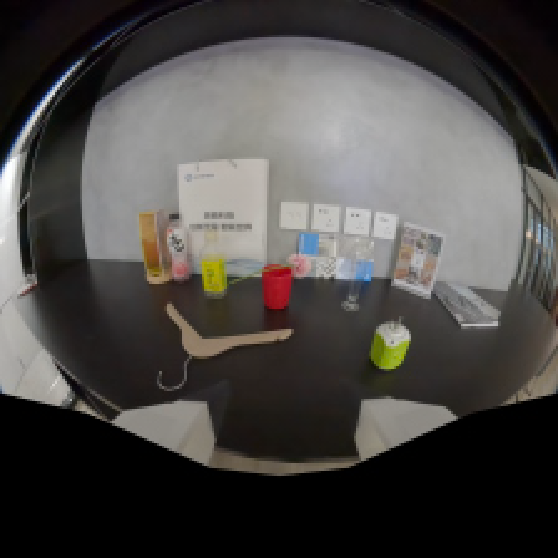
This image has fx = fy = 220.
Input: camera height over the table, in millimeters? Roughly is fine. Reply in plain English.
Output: It's 277 millimeters up.
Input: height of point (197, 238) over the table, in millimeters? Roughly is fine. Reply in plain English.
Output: It's 120 millimeters up.
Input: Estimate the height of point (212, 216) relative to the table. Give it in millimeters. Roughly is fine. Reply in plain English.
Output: It's 187 millimeters up.
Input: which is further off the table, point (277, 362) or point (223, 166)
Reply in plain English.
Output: Point (223, 166) is higher.
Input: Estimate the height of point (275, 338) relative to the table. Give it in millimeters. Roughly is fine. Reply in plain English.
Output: Its height is 0 millimeters.
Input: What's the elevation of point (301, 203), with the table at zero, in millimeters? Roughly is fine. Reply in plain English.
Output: Its height is 224 millimeters.
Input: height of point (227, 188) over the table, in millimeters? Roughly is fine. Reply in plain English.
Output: Its height is 269 millimeters.
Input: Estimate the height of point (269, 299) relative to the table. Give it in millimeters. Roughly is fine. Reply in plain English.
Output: It's 27 millimeters up.
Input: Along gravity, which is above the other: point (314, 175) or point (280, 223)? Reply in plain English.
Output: It's point (314, 175).
